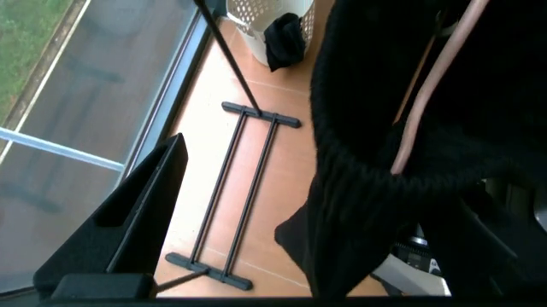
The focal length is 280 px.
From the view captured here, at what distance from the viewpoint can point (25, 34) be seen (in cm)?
70.2

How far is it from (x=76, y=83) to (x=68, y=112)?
3.96 inches

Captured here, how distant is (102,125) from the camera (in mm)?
1041

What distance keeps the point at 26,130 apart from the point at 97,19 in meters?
0.399

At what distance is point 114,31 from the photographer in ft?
3.091

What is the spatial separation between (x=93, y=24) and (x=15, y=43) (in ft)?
0.761

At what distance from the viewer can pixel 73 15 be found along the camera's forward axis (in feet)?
2.603

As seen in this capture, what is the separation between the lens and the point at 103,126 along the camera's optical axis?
1.047 m

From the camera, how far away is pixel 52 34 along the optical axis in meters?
0.765

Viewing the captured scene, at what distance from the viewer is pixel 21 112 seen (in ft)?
2.503

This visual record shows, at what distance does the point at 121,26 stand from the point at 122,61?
0.126m

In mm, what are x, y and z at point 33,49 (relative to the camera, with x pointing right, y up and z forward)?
(-639, 282, 732)

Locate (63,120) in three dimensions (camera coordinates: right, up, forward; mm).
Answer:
(-674, 112, 884)

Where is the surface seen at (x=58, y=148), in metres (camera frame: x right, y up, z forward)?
(-0.711, 0.021, 0.910)

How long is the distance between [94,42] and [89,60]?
6.0cm

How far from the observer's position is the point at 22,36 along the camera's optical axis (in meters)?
0.699

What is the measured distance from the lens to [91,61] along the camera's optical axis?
2.947ft

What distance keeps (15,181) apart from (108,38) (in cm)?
52.7
